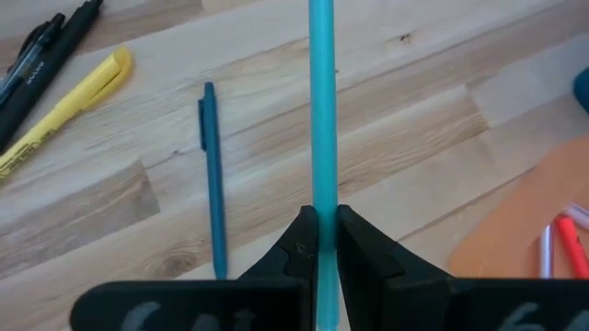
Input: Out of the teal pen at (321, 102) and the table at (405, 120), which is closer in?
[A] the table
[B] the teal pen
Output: B
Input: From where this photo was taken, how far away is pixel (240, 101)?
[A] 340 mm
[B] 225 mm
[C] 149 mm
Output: B
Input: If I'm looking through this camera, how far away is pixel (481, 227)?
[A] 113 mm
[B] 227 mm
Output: B
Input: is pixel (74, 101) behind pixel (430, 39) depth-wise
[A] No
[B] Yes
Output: A
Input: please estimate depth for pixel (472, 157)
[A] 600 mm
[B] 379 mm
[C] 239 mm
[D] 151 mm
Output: C
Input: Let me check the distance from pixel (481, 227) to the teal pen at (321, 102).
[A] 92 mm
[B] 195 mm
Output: B
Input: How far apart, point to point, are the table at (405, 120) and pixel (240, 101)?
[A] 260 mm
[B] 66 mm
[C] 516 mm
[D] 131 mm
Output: D
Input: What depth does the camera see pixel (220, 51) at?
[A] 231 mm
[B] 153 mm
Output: A
